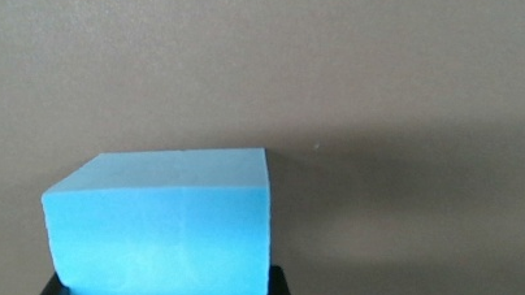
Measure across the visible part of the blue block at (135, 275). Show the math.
Real size ≈ 5.6 cm
Opposite edges: (59, 275), (267, 275)
Size in the image = 267 - 59 = 208 px
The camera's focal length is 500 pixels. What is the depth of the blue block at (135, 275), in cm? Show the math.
Distance = focal length × real size / size in the image = 500 × 5.6 / 208 = 13.5 cm
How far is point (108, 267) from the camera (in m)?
0.13
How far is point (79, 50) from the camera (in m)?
0.19
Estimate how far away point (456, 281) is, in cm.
18.5
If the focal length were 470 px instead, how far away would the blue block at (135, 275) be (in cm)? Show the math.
Distance = focal length × real size / size in the image = 470 × 5.6 / 208 = 12.7 cm
